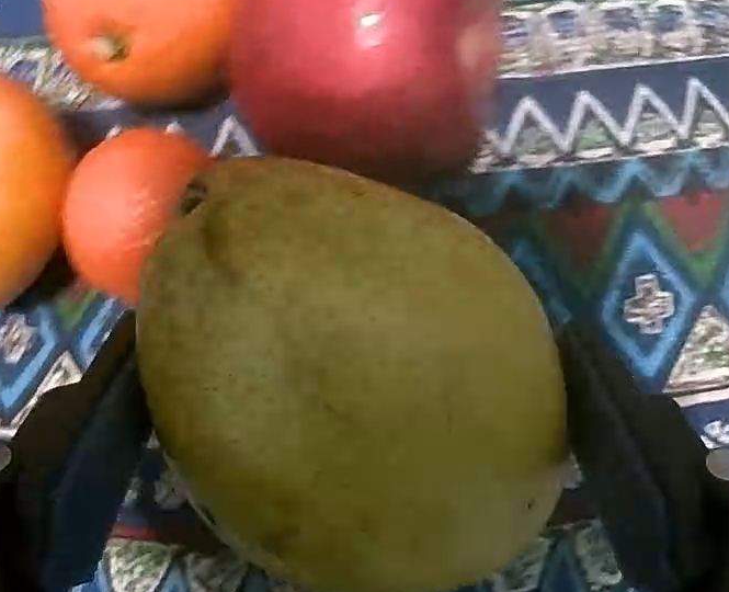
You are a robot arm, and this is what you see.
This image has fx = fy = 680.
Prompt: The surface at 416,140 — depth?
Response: 139 mm

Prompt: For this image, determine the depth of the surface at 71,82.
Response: 196 mm

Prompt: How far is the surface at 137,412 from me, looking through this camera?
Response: 99 mm

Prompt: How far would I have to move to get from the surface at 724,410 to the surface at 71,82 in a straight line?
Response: 218 mm

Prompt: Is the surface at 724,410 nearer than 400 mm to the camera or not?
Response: Yes

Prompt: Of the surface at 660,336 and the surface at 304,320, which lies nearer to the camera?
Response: The surface at 304,320

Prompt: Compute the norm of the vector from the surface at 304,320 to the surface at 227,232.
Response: 16 mm

